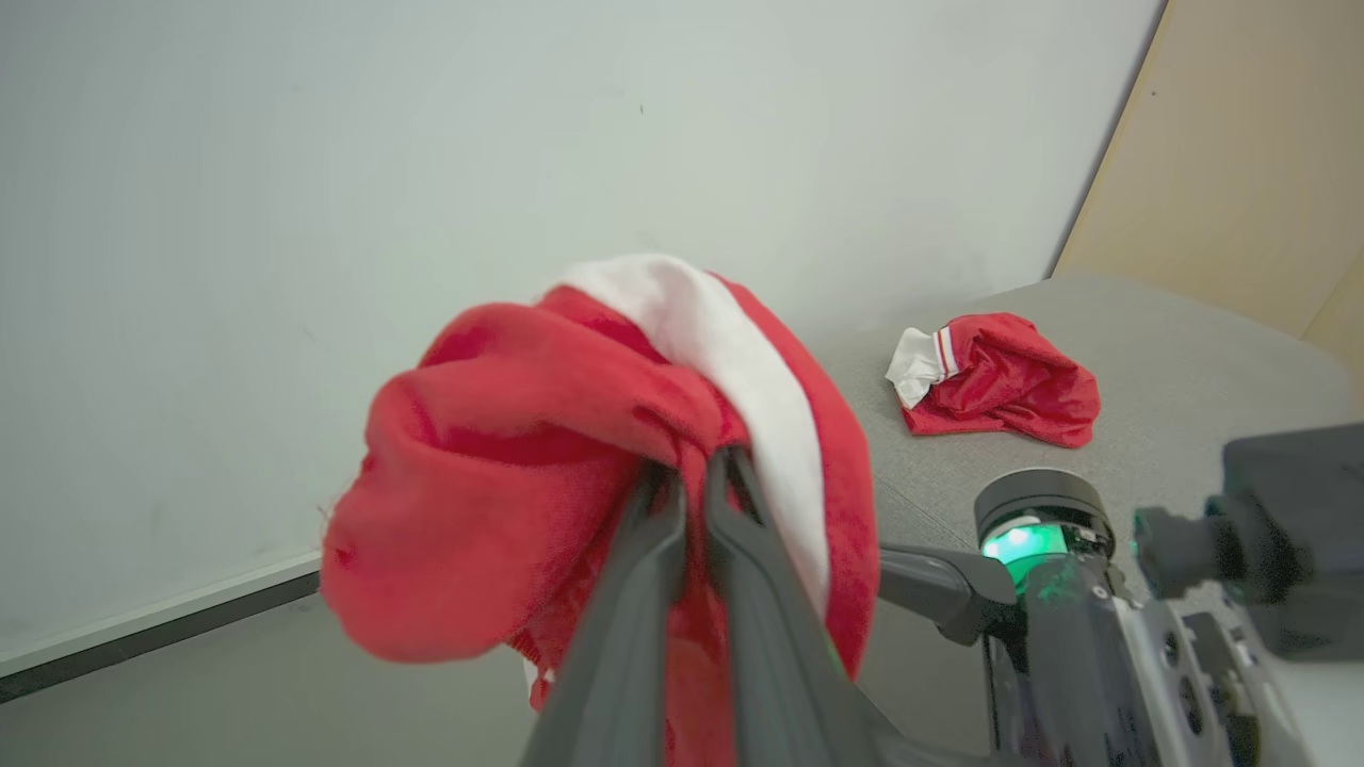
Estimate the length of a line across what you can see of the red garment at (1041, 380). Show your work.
Physical size ≈ 15.0 cm
Endpoints: (940, 371), (1097, 385)
Size in pixels = sqrt((1097 - 940)^2 + (385 - 371)^2) = 158 px
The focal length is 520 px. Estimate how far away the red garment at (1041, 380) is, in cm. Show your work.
Distance = focal length * physical size / size in pixels = 520 * 15.0 / 158 = 49.4 cm
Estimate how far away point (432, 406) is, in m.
0.10
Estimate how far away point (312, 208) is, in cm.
50.6
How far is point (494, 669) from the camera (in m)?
0.64
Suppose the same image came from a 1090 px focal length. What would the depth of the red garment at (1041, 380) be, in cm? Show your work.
Distance = focal length * physical size / size in pixels = 1090 * 15.0 / 158 = 103.5 cm
